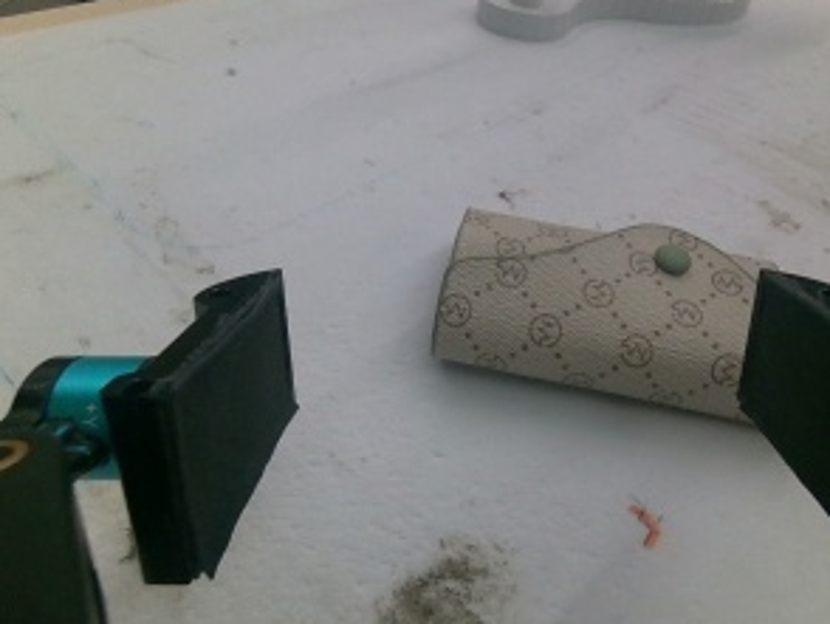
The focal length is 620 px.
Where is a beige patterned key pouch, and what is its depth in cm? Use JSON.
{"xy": [599, 317], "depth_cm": 16.5}
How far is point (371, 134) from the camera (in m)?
0.273
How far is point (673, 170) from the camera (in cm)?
27.7
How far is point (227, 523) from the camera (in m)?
0.079
